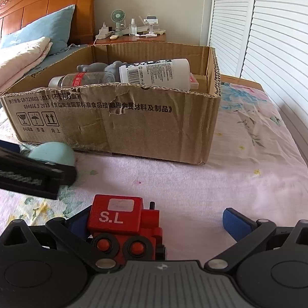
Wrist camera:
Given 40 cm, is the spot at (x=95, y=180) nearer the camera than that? yes
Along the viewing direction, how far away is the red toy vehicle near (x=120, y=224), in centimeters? Somewhere near 10.6 cm.
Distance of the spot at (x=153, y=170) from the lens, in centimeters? The depth is 18.6 cm.
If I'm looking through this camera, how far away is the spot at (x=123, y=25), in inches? I'd estimate 45.8 in.
